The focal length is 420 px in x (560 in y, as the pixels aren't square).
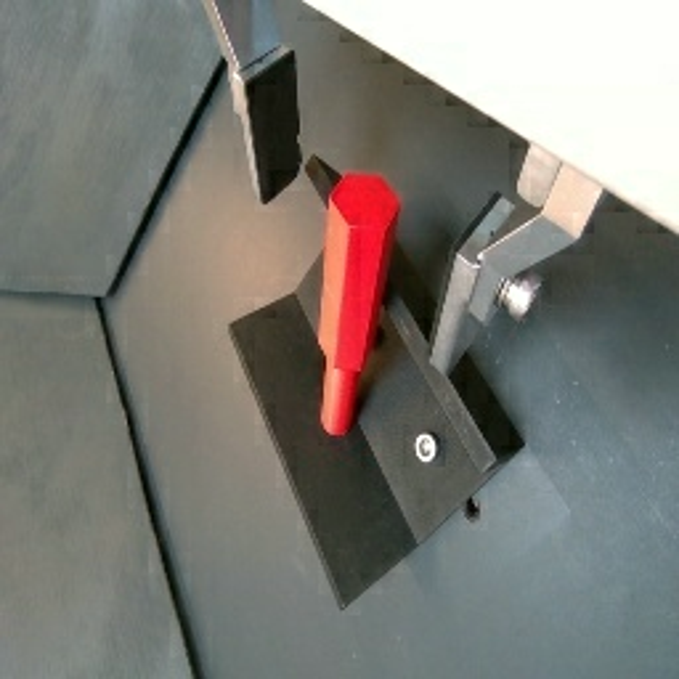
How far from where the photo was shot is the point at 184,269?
0.307 metres

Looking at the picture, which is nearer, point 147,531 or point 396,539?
point 396,539

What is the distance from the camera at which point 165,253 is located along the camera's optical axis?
32.2 centimetres

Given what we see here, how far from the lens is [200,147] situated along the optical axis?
0.306 metres

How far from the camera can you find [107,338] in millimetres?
365

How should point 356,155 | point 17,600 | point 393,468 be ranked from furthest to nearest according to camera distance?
1. point 17,600
2. point 356,155
3. point 393,468

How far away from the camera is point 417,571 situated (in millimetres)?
191

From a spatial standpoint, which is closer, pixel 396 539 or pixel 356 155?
pixel 396 539

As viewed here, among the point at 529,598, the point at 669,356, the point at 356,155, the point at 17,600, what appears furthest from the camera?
the point at 17,600

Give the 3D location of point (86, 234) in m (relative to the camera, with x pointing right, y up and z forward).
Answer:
(-0.203, 0.065, 0.339)

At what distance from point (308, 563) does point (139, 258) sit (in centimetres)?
23.6

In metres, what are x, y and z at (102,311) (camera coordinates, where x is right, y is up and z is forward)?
(-0.209, 0.019, 0.374)

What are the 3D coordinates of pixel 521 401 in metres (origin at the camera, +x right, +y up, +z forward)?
(0.078, -0.020, 0.171)

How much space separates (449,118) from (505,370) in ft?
0.307

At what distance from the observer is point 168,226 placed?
1.056 feet

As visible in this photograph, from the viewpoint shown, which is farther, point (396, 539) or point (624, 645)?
point (396, 539)

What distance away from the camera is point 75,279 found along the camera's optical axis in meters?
0.355

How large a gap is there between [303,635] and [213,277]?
0.589ft

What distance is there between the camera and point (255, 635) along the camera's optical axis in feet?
0.805

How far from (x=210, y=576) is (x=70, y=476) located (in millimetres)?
129

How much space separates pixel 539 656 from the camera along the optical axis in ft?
0.529

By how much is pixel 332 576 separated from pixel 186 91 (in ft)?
0.864

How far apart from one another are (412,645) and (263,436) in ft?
0.385
